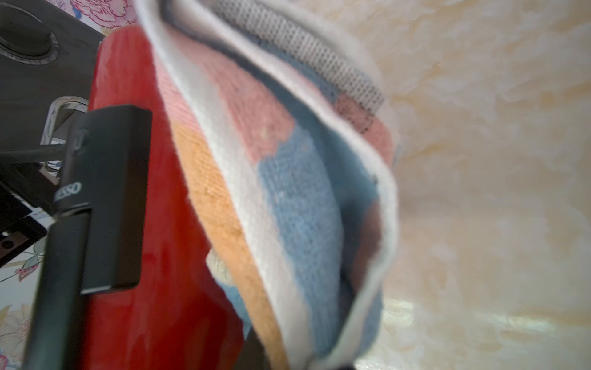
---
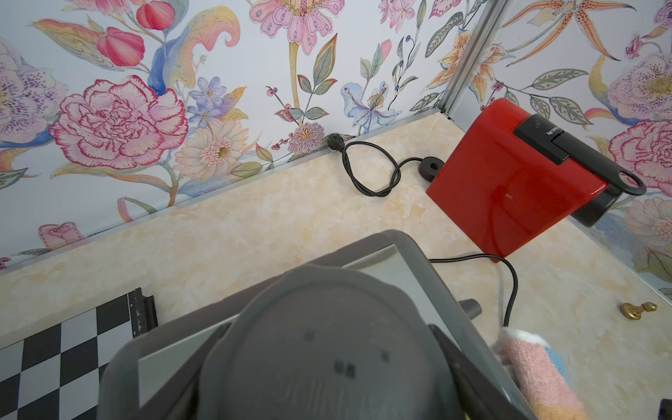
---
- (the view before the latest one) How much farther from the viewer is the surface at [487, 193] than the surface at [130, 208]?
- 3.2 inches.
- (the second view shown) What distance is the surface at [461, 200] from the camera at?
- 18.4 inches.
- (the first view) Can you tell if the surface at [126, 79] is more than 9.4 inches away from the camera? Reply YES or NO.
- NO.
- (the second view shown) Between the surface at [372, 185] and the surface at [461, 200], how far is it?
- 6.8 inches.
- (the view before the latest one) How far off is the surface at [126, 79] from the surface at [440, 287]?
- 10.2 inches.
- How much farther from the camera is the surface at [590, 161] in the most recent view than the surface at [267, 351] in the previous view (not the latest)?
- 10.3 inches.
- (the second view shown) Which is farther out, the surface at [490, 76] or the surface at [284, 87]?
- The surface at [490, 76].
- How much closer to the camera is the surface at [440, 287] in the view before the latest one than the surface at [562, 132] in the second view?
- 6.8 inches.
